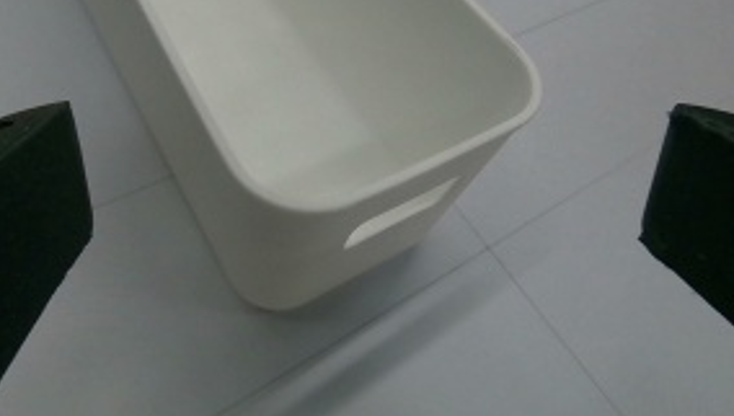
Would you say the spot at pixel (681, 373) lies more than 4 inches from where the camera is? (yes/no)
yes
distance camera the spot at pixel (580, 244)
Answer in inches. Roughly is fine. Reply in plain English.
I'd estimate 10 inches.
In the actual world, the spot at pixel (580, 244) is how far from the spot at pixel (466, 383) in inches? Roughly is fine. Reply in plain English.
They're about 3 inches apart.
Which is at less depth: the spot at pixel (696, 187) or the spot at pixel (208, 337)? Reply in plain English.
The spot at pixel (696, 187) is nearer the lens.
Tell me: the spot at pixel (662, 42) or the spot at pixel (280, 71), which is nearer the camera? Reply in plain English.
The spot at pixel (280, 71) is closest.
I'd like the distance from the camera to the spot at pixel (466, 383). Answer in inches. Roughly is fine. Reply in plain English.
8 inches or so.
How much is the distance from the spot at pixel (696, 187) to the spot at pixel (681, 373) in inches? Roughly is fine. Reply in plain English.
Approximately 7 inches.
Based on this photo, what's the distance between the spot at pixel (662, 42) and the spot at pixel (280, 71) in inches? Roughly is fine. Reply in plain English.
They're about 9 inches apart.
